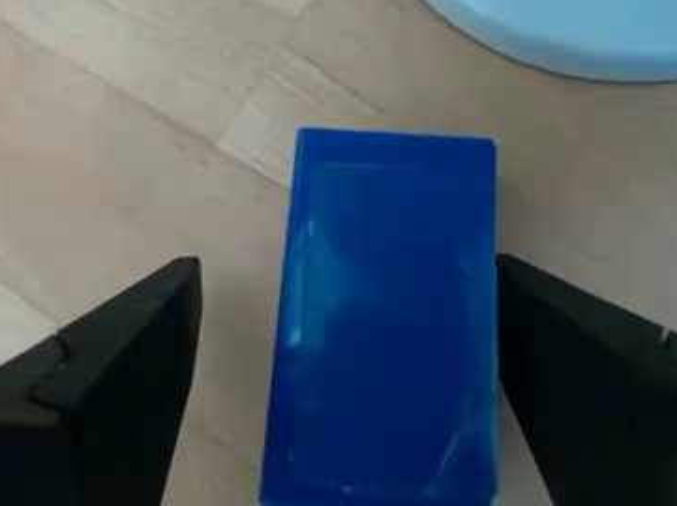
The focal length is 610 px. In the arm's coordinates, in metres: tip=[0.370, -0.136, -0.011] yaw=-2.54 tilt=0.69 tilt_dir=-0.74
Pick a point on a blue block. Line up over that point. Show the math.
Blue block: at (383, 418)
Spot straight below the gripper: (350, 283)
Offset right in the image: about 0.006 m
Offset up in the image: about -0.022 m
Image right, in the arm's axes = (cos(yaw), sin(yaw)) = (cos(-2.54), sin(-2.54)) = (-0.824, -0.566)
Image up, in the arm's axes = (-sin(yaw), cos(yaw)) = (0.566, -0.824)
Move = offset right * image right + offset up * image up = 0.006 * (-0.824, -0.566) + (-0.022) * (0.566, -0.824) = (-0.017, 0.015) m
Goal = tip + move = (0.370, -0.136) + (-0.017, 0.015) = (0.353, -0.121) m
Length of the move = sqrt((-0.017)^2 + 0.015^2) = 0.023 m
Lined up to begin with (within 0.02 m)? 0.023 >= 0.02, so no
